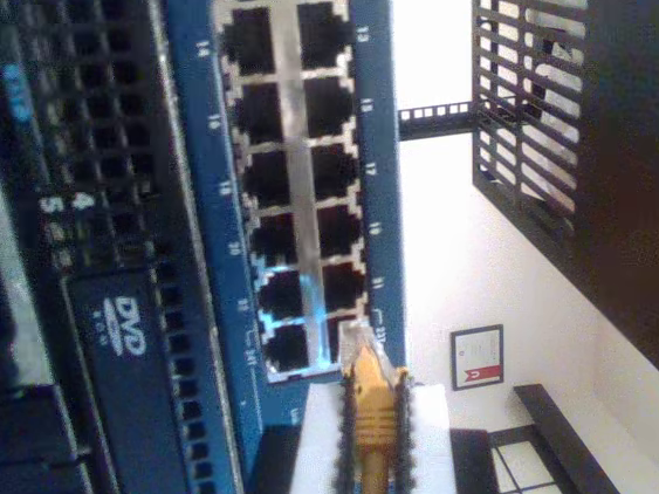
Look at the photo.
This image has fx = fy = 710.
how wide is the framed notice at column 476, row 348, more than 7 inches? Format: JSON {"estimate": true}
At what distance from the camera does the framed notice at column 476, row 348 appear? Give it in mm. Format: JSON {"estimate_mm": 3915}
